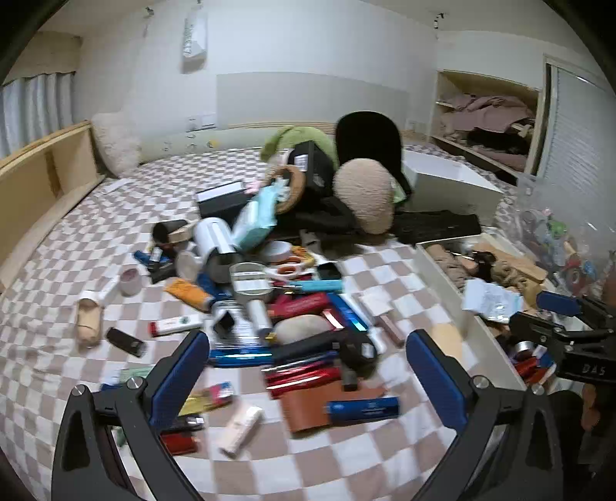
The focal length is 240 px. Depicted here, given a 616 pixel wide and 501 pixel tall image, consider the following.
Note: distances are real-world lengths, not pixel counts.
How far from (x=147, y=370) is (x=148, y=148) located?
110.9 cm

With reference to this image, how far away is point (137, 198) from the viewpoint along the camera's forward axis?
1.923 ft

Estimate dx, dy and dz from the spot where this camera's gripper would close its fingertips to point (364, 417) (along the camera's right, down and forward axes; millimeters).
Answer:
(59, 117, 64)

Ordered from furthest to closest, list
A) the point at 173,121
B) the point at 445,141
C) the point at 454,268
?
the point at 445,141 > the point at 173,121 > the point at 454,268

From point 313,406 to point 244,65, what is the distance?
4.405ft

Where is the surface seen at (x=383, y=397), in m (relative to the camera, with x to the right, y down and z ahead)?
(0.084, 0.144, 0.217)

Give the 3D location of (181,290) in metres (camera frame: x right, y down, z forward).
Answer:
(-0.194, 0.039, 0.332)

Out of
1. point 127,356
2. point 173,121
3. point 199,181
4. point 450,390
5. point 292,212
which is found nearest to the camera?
point 450,390

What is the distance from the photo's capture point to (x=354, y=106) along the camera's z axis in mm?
1137

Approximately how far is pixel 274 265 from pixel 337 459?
296 mm

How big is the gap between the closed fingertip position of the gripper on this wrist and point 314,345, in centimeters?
13.0

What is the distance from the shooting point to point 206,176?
73.8cm

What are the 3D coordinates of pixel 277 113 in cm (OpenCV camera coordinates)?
(-15.0, -80.2, 106.8)

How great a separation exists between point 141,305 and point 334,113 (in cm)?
131.6

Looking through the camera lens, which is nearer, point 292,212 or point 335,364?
point 335,364

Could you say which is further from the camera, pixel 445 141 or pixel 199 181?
pixel 445 141

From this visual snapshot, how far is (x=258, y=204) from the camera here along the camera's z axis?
15.10 inches

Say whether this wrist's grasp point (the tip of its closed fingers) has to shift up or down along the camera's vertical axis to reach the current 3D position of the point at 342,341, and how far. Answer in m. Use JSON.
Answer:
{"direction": "down", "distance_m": 0.050}

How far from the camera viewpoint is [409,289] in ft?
1.146

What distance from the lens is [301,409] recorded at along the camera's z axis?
199mm

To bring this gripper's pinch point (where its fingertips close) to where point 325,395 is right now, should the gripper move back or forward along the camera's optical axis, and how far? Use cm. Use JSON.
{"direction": "forward", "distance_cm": 8.8}

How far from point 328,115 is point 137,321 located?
1.321 metres

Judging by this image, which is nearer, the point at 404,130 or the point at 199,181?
the point at 199,181

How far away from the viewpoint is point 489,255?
319mm

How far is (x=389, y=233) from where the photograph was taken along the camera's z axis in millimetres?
486

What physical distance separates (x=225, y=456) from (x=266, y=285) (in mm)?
216

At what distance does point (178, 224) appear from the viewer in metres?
0.405
